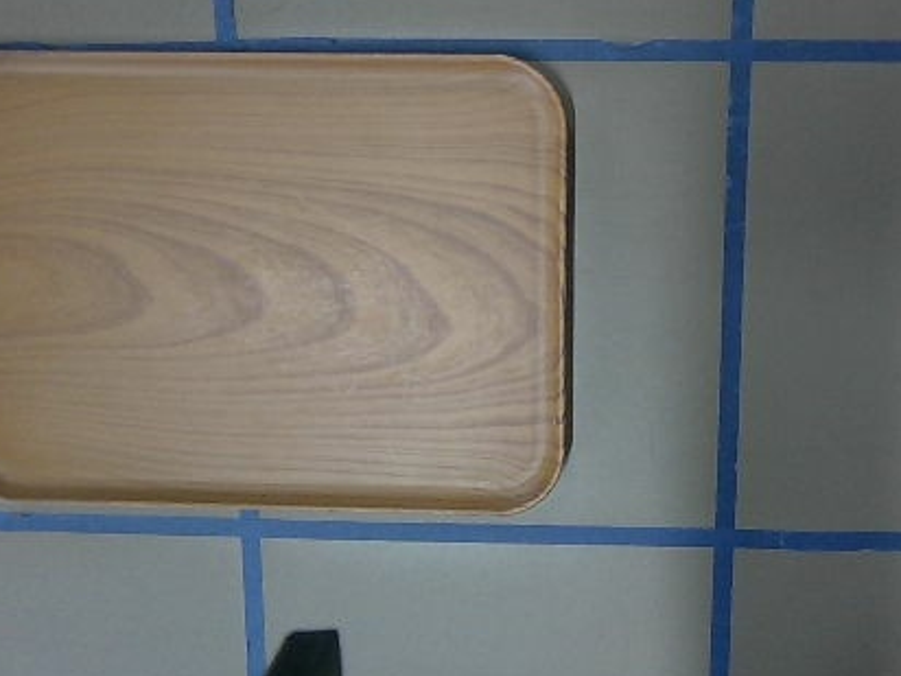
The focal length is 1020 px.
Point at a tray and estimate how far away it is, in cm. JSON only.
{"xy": [241, 278], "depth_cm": 49.7}
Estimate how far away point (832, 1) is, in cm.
46.7
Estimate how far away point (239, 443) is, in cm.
51.2
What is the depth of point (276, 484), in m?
0.515
